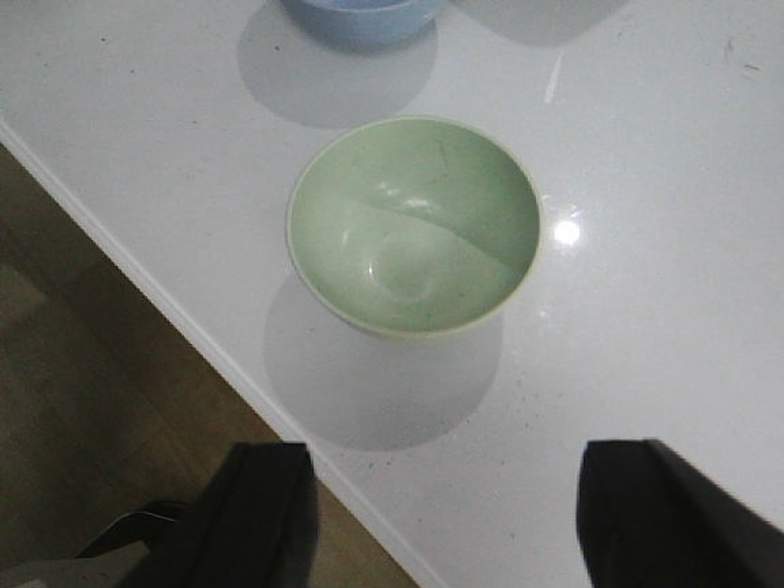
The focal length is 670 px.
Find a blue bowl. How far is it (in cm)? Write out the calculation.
Location: (362, 23)
Edges: (300, 23), (428, 23)
Size in pixels = 428 - 300 = 128 px
Actual size ≈ 8.3 cm
Distance = focal length × actual size / size in pixels = 670 × 8.3 / 128 = 43.4 cm
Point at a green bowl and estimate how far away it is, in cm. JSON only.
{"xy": [413, 214], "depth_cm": 39.7}
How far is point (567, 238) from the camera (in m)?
0.411
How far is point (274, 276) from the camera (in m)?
0.396
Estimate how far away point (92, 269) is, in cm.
115.3
